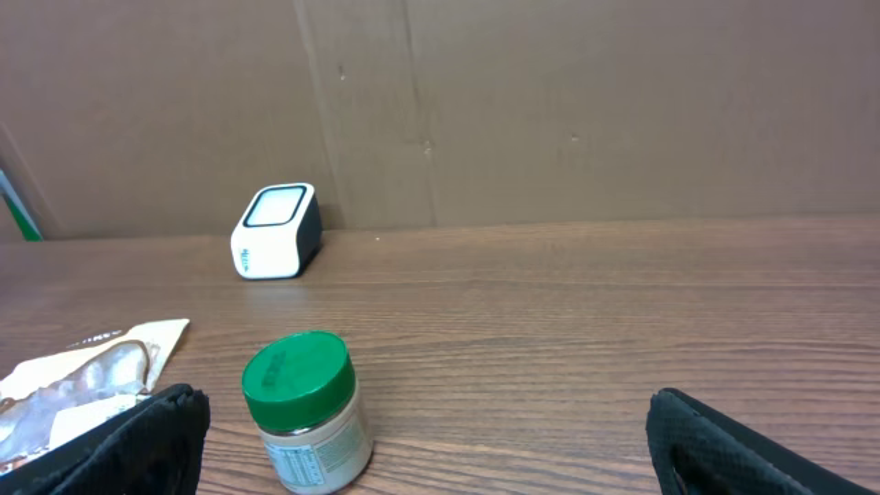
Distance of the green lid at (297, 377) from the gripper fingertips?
About 0.193 m.
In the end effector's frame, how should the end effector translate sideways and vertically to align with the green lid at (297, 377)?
0.083 m left, 0.110 m down.
